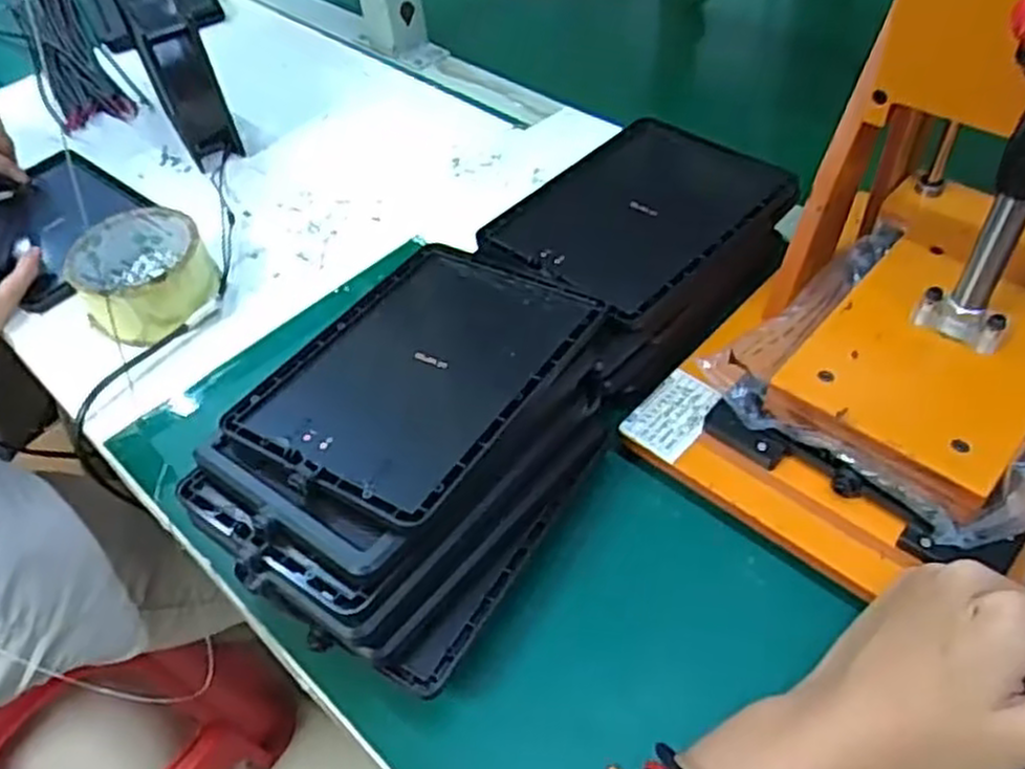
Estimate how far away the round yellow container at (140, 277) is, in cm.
53.5
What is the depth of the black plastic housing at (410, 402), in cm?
39.3
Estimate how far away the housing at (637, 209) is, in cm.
47.4
